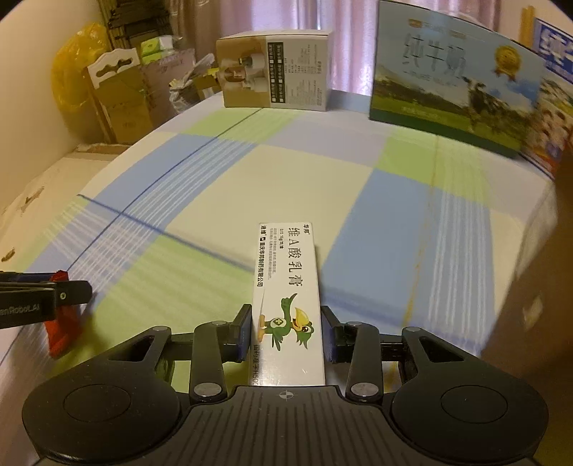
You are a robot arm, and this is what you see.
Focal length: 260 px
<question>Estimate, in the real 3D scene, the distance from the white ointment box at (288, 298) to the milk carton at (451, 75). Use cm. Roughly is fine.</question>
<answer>Around 38 cm</answer>
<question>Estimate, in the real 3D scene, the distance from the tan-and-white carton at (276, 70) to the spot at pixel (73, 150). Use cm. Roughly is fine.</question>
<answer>Around 143 cm</answer>
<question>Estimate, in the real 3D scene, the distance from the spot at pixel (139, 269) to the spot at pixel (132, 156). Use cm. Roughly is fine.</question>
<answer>Around 23 cm</answer>
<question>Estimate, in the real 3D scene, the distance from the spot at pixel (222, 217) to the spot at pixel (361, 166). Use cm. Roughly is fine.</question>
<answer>Around 16 cm</answer>
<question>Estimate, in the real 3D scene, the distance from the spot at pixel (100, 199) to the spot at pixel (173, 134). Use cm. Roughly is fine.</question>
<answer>Around 16 cm</answer>
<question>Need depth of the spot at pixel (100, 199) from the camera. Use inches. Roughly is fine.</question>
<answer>Around 11 in</answer>
